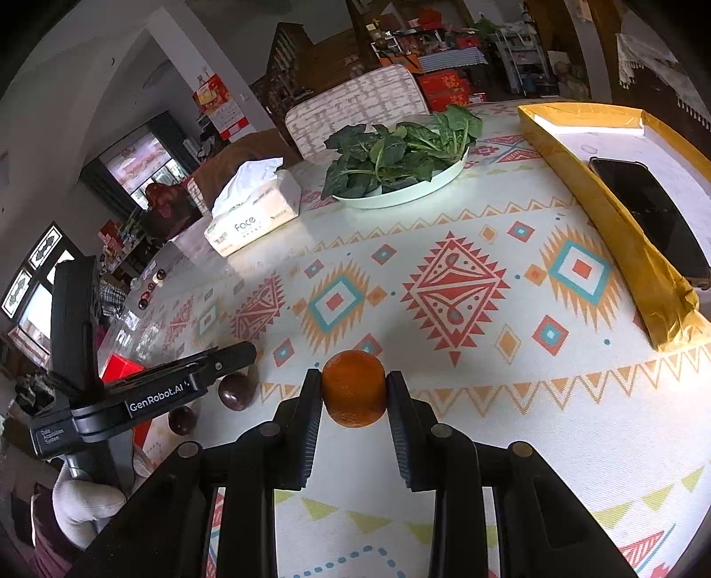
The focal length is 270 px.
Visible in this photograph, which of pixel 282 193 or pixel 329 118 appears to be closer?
pixel 282 193

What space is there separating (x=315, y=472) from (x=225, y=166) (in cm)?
97.3

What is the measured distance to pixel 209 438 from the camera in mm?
184

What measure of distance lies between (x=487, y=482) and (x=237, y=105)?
278.5cm

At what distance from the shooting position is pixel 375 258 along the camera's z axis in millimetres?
223

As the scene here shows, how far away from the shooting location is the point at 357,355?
0.12m

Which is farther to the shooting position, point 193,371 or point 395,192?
point 395,192

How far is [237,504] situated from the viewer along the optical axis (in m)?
0.05

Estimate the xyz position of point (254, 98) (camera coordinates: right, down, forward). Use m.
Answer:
(-0.949, -2.059, 1.982)

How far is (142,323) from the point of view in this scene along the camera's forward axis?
1.473 ft

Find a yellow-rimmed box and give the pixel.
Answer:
(622, 222)

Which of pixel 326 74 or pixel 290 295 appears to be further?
pixel 326 74

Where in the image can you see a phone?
(653, 214)

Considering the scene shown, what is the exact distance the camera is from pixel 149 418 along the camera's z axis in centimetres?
9.9

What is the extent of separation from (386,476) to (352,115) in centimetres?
82.2

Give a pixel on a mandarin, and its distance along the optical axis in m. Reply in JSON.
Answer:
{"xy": [353, 394], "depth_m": 0.106}

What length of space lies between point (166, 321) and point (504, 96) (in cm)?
364.8

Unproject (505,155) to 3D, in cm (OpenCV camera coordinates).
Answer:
(17.2, -16.9, 23.6)

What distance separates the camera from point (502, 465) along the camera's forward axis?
0.06 meters

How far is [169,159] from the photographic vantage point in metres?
4.62
